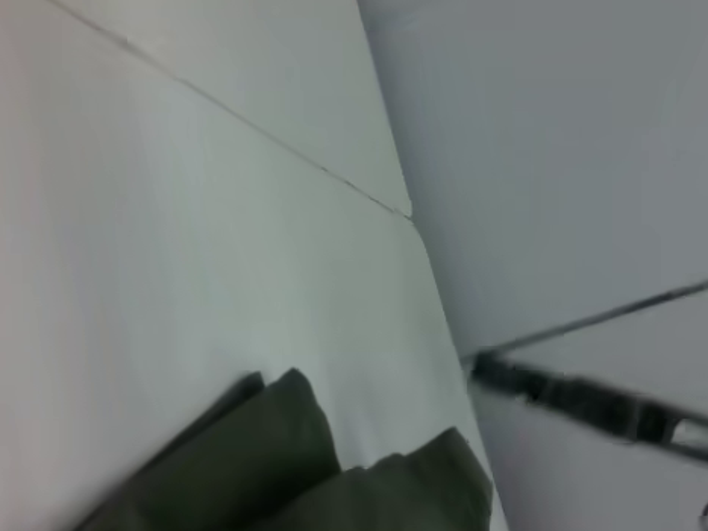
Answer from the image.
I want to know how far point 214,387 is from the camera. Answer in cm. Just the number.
45
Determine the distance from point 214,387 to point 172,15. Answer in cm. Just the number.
24
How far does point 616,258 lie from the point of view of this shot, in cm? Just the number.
86
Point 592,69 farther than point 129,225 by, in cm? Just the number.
46
